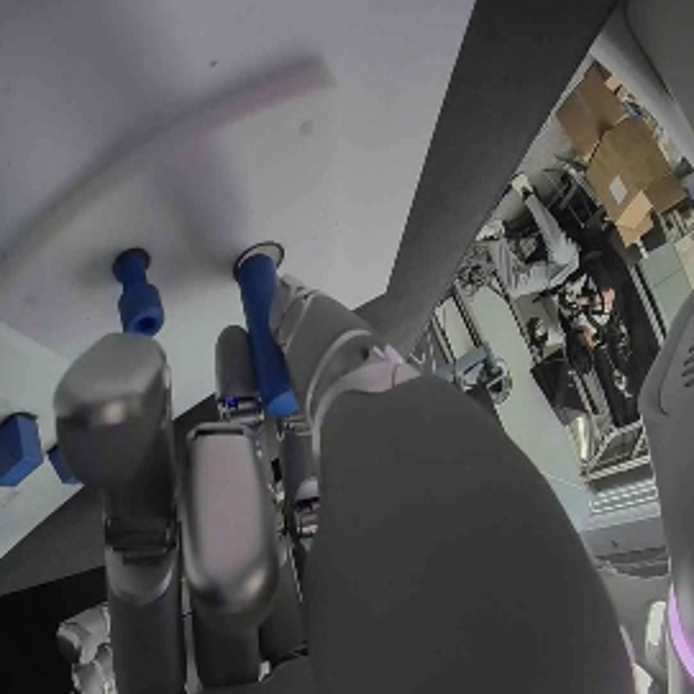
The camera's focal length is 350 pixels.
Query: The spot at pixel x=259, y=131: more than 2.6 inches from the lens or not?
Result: yes
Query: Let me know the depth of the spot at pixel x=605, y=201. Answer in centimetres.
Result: 159.3 centimetres
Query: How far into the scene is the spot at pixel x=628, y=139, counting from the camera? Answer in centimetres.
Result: 126.2 centimetres
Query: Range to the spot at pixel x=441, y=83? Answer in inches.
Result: 4.7 inches
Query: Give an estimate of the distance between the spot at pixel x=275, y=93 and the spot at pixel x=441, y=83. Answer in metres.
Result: 0.067 metres
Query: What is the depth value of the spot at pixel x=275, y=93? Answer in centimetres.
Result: 8.7 centimetres
